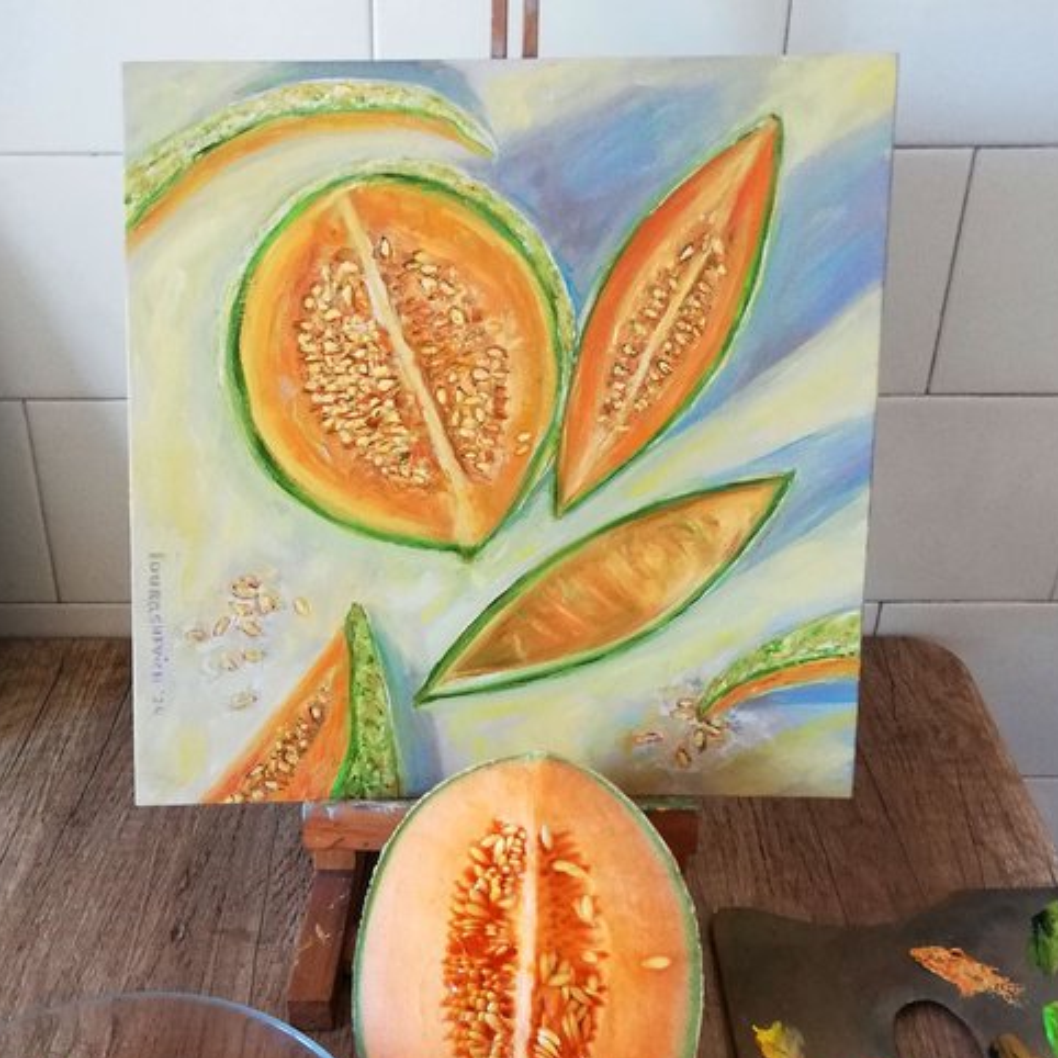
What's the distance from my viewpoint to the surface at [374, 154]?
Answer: around 79.7 centimeters
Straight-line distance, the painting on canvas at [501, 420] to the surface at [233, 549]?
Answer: around 12.0 centimeters
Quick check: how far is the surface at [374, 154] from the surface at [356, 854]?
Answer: around 29.2 centimeters
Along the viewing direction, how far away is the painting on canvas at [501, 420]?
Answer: around 81.7 centimeters
